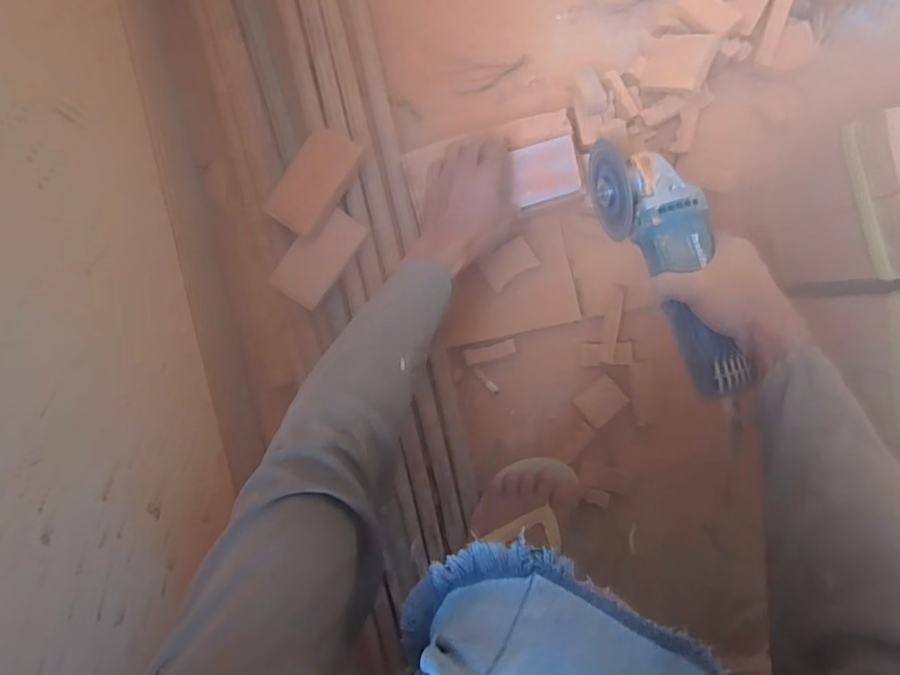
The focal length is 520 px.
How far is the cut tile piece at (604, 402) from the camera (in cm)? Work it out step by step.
Opposite edges: (583, 418), (619, 387)
True span ≈ 5.8 cm
Span in the image = √((619 − 583)² + (418 − 387)²) = 48 px
Depth = focal length × true span / span in the image = 520 × 5.8 / 48 = 62.8 cm
